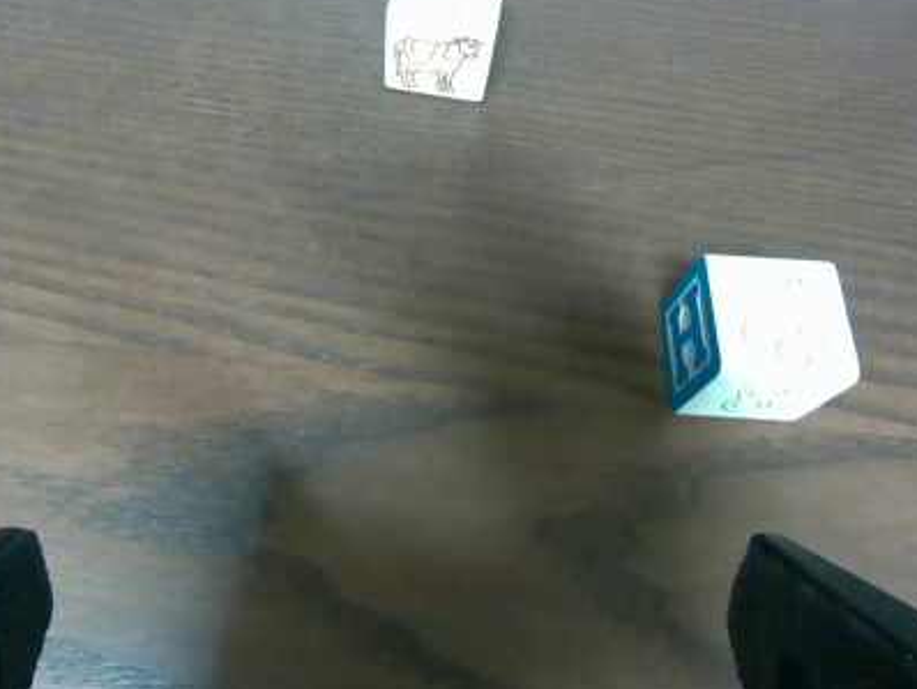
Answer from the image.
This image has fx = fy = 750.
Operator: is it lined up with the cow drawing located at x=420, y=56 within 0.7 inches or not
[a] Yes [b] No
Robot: b
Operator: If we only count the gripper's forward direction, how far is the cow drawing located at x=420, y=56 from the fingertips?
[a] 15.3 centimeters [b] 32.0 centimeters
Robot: a
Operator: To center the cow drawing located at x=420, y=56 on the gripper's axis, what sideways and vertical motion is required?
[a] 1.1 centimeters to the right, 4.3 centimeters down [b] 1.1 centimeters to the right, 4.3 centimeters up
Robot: b
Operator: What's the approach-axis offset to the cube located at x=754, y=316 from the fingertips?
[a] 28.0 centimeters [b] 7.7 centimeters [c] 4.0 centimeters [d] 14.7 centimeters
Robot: b
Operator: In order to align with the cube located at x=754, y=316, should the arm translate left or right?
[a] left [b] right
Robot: b
